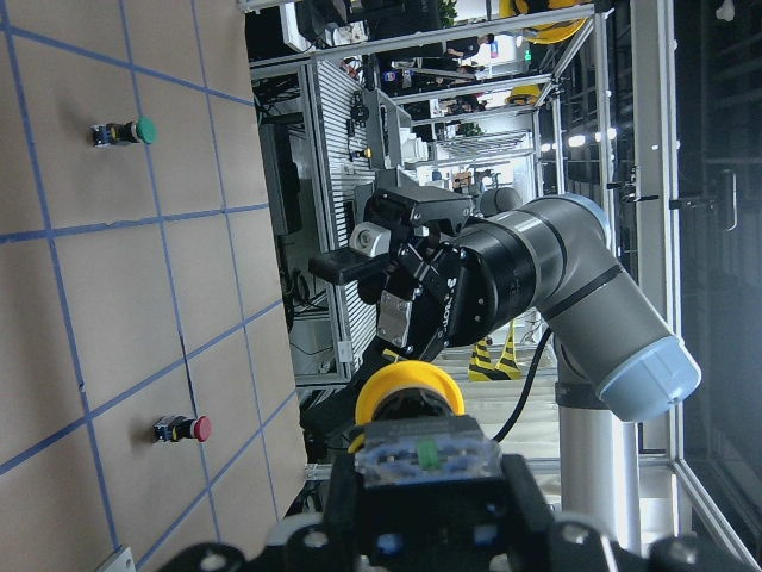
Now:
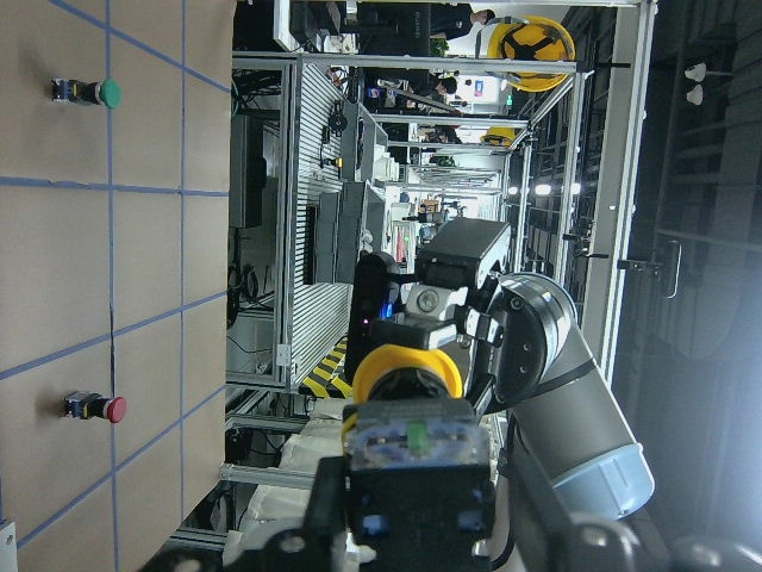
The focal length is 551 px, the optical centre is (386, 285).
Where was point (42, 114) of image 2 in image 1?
[88, 162]
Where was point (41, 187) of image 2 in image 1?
[98, 231]
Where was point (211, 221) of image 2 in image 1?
[257, 233]
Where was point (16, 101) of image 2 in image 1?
[62, 155]
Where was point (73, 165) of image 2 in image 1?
[123, 204]
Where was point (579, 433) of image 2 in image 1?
moved
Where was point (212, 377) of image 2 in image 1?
[282, 383]
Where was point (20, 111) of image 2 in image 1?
[67, 163]
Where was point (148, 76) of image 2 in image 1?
[175, 105]
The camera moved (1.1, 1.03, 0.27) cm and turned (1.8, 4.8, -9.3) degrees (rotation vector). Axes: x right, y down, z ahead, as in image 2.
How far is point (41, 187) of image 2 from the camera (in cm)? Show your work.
Match in image 1: (98, 231)
Lens distortion: small
Without the rotation = (98, 231) rotated by (-1.8, -4.8, 9.3) degrees = (50, 195)
Shift in x = 50 - 41 = 9 px, too small to triangulate
Depth: about 72.7 cm
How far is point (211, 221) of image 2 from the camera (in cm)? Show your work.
Match in image 1: (257, 233)
Lens distortion: small
Without the rotation = (257, 233) rotated by (-1.8, -4.8, 9.3) degrees = (217, 225)
Shift in x = 217 - 211 = 6 px, too small to triangulate
Depth: about 121.8 cm
